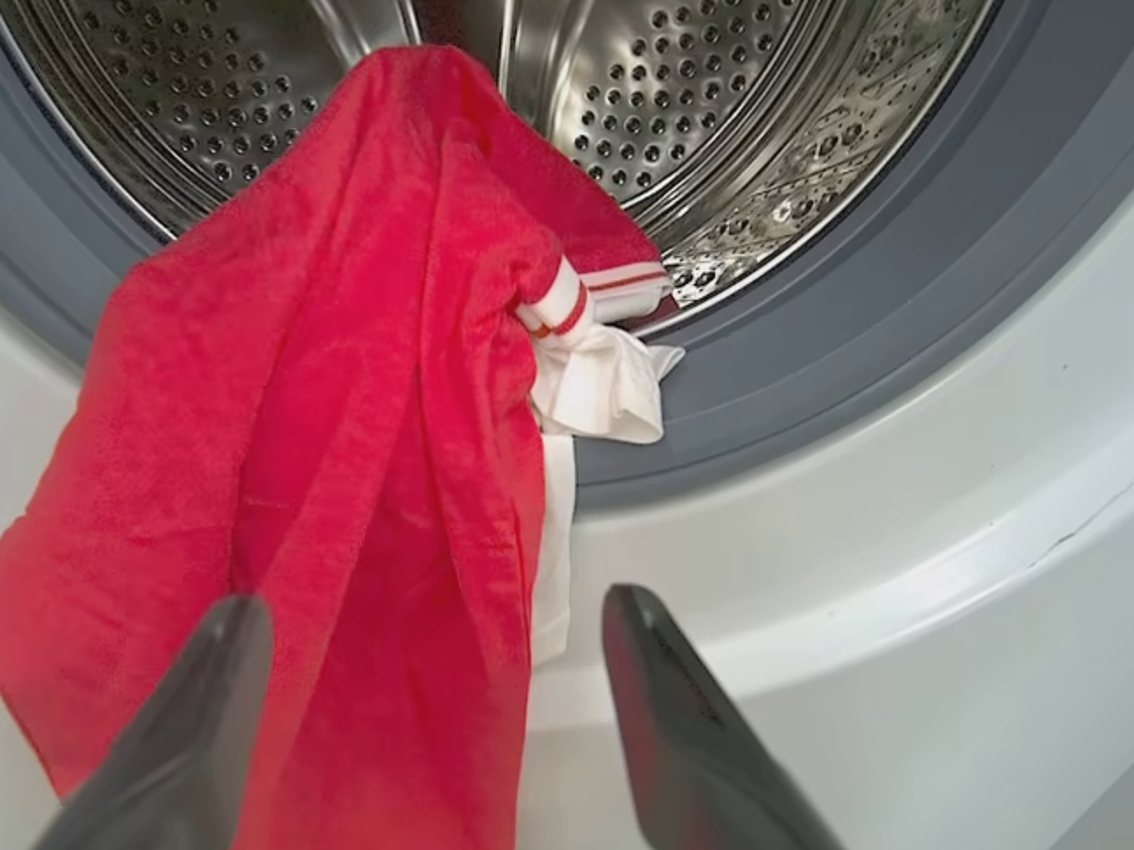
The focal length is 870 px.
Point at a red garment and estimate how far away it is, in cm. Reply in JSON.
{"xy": [295, 463], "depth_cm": 19.9}
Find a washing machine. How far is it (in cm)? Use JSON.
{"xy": [1073, 135], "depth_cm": 20.6}
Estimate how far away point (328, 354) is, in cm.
20.7
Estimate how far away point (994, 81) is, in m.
0.250
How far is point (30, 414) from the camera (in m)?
0.224
